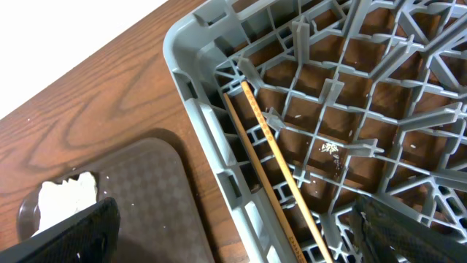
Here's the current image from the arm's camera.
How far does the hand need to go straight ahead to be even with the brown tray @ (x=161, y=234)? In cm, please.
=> roughly 14.8 cm
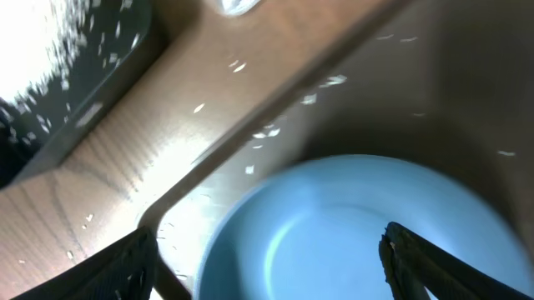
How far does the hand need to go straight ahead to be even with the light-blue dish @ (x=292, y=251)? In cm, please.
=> roughly 9.0 cm
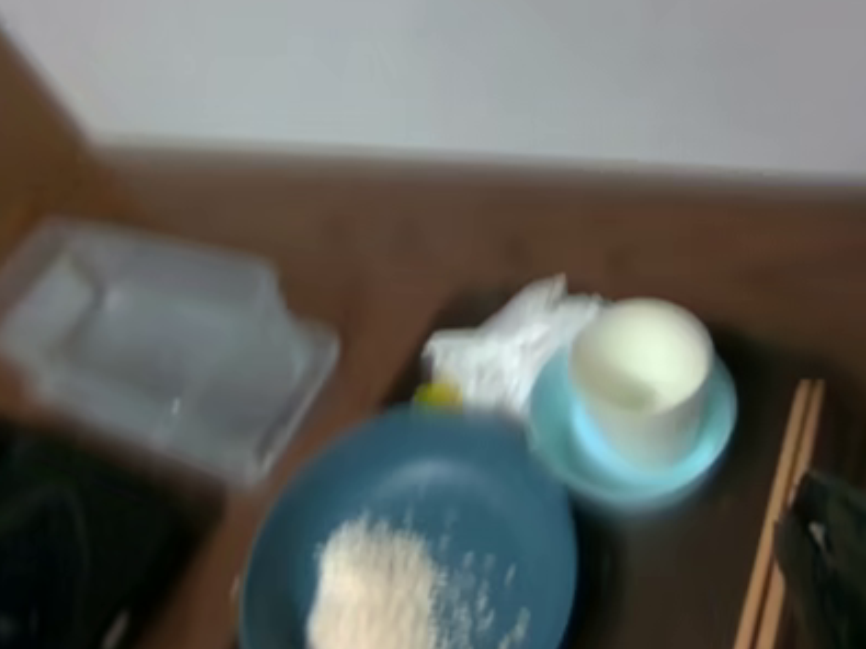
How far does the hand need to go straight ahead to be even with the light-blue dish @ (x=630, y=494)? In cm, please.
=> roughly 23.8 cm
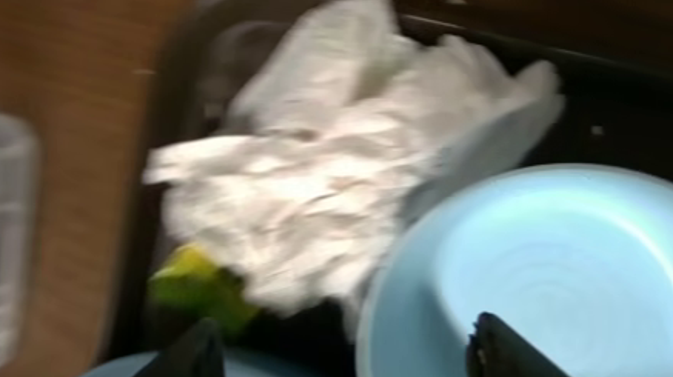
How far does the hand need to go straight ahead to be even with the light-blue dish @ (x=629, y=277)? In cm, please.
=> roughly 7.2 cm
